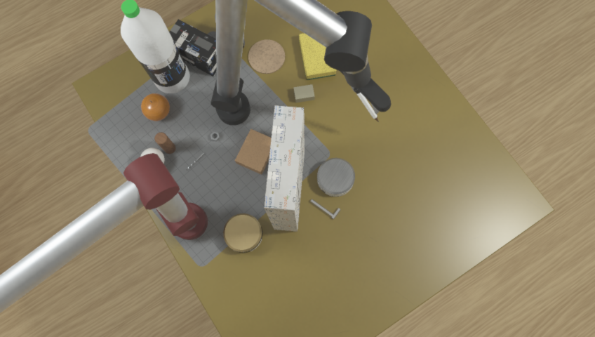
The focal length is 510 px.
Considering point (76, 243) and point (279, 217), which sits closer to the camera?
point (76, 243)

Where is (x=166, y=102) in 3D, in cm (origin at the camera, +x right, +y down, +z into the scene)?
(-30.5, -15.3, 119.1)

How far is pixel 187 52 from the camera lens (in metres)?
1.189

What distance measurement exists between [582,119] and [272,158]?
5.858 feet

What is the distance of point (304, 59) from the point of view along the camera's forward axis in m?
1.228

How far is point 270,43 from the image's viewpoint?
4.156ft

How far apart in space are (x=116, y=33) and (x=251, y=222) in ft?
5.105

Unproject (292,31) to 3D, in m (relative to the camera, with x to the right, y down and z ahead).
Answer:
(-0.011, -0.341, 1.278)

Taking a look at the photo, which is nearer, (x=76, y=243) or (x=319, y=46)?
(x=76, y=243)

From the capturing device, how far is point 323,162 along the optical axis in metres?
1.160

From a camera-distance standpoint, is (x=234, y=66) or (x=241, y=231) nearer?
(x=234, y=66)

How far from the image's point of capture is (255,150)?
117.5 cm

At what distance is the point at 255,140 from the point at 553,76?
1622mm

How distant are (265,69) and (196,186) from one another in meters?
0.330

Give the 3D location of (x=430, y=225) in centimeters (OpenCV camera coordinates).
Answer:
(30.0, 12.9, 115.2)

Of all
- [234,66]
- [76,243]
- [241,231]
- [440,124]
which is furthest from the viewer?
[440,124]

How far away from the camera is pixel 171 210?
0.925 metres

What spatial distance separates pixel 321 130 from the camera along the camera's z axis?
3.978 ft

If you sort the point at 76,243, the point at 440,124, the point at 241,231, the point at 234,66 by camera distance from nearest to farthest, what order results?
the point at 76,243 < the point at 234,66 < the point at 241,231 < the point at 440,124

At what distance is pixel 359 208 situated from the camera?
1164 millimetres

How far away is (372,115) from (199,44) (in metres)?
0.443

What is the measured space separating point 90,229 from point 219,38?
36.7 centimetres

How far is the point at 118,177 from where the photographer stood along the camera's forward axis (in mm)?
2134
